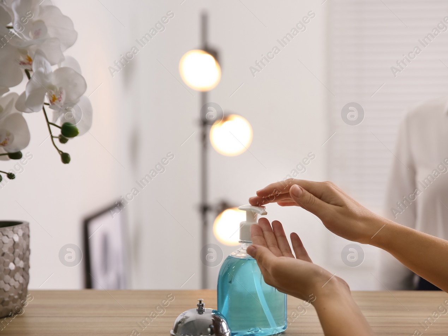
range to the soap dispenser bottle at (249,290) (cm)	79.8
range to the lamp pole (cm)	188.7
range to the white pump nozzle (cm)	81.9
